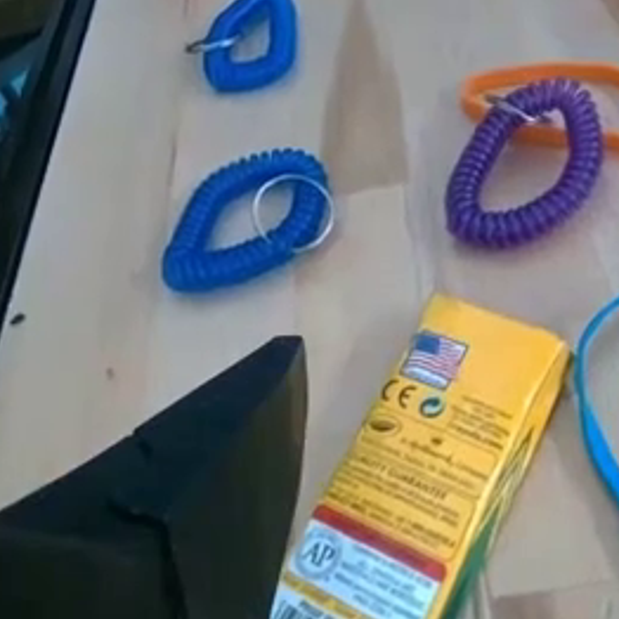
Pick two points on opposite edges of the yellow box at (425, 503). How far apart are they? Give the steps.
Physical span ≈ 3.6 cm
Opposite edges: (343, 461), (488, 536)
Apparent span = √((488 - 343)² + (536 - 461)²) = 163 px
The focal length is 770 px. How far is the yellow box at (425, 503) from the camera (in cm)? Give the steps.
Distance from the camera = focal length × physical span / apparent span = 770 × 3.6 / 163 = 17.0 cm
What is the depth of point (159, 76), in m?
0.306
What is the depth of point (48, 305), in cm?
23.9
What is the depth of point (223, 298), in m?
0.229
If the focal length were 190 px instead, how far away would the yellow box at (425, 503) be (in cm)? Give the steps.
Distance from the camera = focal length × physical span / apparent span = 190 × 3.6 / 163 = 4.2 cm
